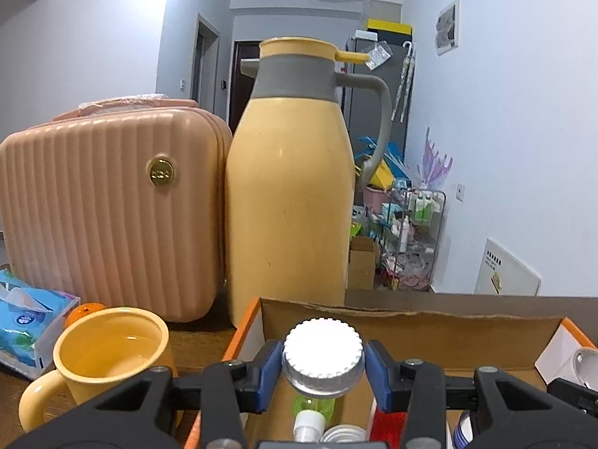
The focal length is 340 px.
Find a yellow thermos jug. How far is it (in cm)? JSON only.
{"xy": [287, 197], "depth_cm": 31.0}
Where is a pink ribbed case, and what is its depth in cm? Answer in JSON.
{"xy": [107, 216], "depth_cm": 29.3}
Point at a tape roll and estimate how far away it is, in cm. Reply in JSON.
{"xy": [593, 369], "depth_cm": 16.7}
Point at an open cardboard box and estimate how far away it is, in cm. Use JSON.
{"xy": [417, 330], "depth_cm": 31.1}
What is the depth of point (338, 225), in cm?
34.9
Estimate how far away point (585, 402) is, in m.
0.13
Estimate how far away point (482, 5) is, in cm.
122.7
